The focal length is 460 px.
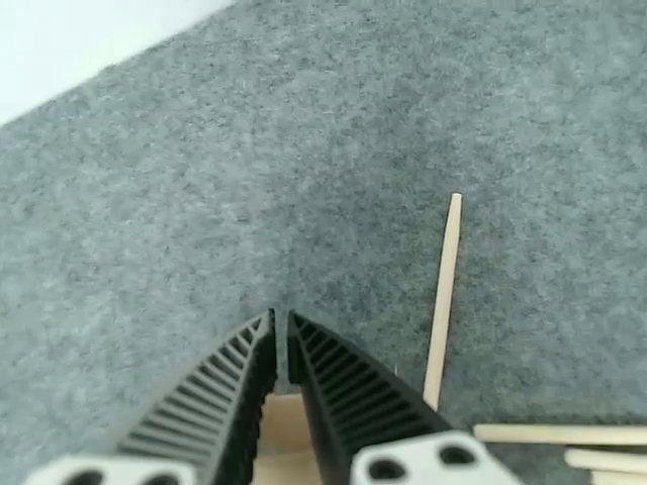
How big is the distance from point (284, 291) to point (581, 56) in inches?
6.28

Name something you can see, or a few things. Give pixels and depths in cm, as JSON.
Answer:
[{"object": "chopstick", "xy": [444, 293], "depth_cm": 17.9}]

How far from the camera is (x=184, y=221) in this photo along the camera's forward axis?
0.20m

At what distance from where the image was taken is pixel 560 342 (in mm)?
170

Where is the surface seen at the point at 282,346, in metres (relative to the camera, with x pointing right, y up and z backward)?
(-0.016, -0.042, -0.184)

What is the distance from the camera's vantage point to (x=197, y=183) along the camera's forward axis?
206 millimetres

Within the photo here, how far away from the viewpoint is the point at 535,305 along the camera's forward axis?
174 millimetres

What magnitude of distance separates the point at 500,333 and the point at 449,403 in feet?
0.11

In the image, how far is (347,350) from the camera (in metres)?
0.11

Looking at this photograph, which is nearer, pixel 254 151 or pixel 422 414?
pixel 422 414

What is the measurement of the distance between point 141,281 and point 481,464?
0.17 metres

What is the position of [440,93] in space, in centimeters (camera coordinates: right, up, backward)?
(5.1, 6.5, -19.8)

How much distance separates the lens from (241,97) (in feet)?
0.70

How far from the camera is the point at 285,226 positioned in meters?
0.20

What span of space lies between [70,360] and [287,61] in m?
0.16

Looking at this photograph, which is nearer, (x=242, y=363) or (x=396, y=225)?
(x=242, y=363)

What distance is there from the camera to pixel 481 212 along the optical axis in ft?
0.60
